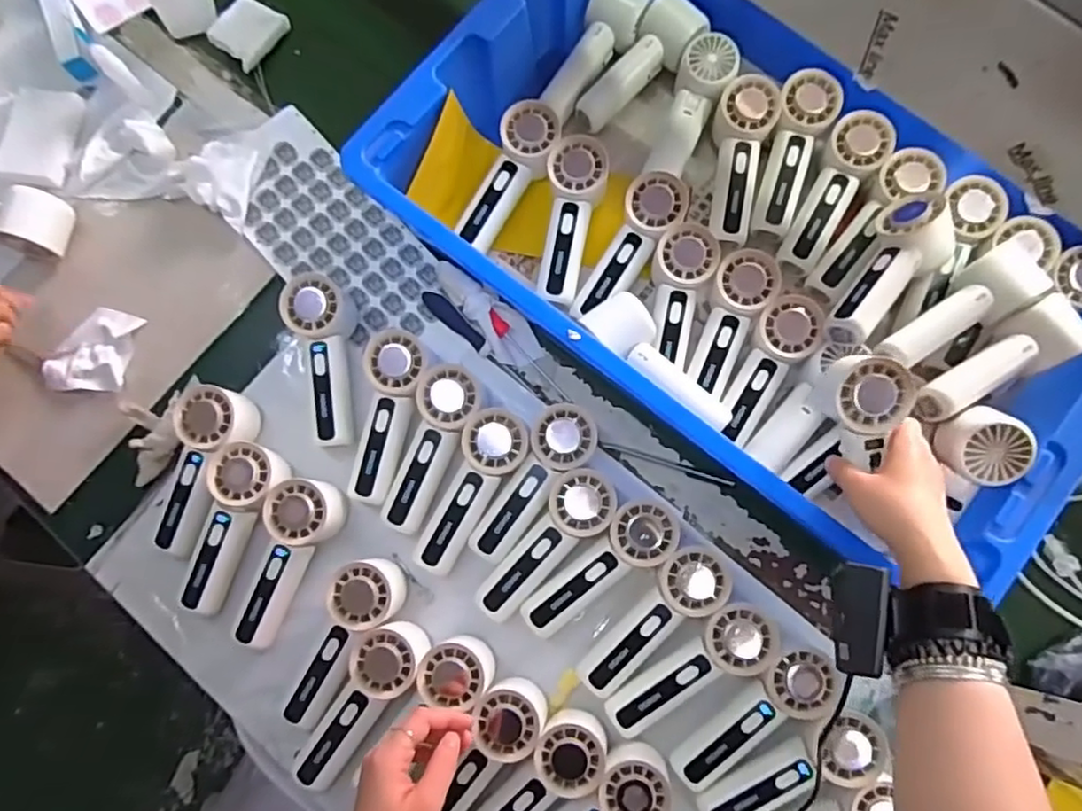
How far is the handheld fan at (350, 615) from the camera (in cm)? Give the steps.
Edge pixels: (393, 563), (282, 715)
Physical size ≈ 16.3 cm
Size in pixels = sqrt((393 - 282)^2 + (715 - 563)^2) = 188 px
Focal length ≈ 640 px
Depth = focal length * physical size / size in pixels = 640 * 16.3 / 188 = 55.5 cm
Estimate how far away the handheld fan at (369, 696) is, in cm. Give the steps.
Edge pixels: (408, 621), (315, 791)
Physical size ≈ 16.5 cm
Size in pixels = sqrt((408 - 315)^2 + (791 - 621)^2) = 194 px
Depth = focal length * physical size / size in pixels = 640 * 16.5 / 194 = 54.4 cm
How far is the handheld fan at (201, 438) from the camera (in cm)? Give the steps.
Edge pixels: (241, 394), (154, 544)
Physical size ≈ 15.7 cm
Size in pixels = sqrt((241 - 154)^2 + (544 - 394)^2) = 173 px
Depth = focal length * physical size / size in pixels = 640 * 15.7 / 173 = 58.1 cm
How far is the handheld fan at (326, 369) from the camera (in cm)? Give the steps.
Edge pixels: (299, 273), (349, 446)
Physical size ≈ 16.7 cm
Size in pixels = sqrt((349 - 299)^2 + (446 - 273)^2) = 180 px
Depth = focal length * physical size / size in pixels = 640 * 16.7 / 180 = 59.4 cm
